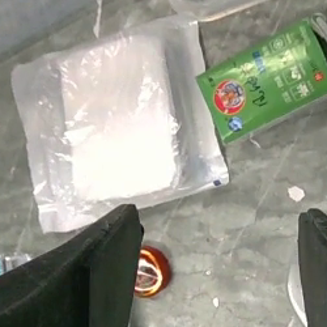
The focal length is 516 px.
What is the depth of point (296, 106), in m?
0.217
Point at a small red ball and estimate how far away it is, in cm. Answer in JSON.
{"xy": [152, 270], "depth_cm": 25.9}
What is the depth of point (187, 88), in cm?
25.1
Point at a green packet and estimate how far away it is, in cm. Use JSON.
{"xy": [275, 81], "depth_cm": 21.7}
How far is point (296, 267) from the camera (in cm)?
23.9
